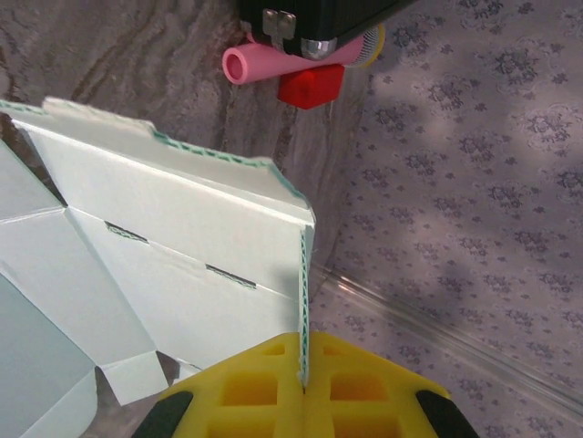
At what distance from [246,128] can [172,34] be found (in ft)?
0.333

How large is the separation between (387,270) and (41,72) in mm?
712

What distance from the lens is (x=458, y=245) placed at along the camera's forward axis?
2.045 ft

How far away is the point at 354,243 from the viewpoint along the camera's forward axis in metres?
0.765

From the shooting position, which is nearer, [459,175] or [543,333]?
[459,175]

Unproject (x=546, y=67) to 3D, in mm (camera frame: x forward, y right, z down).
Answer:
(399, 283, -172)

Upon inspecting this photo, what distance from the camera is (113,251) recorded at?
0.516 ft

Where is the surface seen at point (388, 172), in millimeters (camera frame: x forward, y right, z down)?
(604, 156, -79)

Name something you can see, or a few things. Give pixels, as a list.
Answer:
- paper box [183,229]

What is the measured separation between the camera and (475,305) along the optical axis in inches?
27.24

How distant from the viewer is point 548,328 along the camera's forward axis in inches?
24.81

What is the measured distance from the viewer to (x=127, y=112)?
18.3cm

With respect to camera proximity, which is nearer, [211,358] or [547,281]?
[211,358]

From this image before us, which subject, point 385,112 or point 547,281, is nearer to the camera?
point 385,112

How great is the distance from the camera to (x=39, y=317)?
0.179m

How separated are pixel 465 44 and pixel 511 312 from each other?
48.4 cm

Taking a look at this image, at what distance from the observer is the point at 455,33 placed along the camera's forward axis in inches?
16.77

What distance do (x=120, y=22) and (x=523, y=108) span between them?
1.495 ft
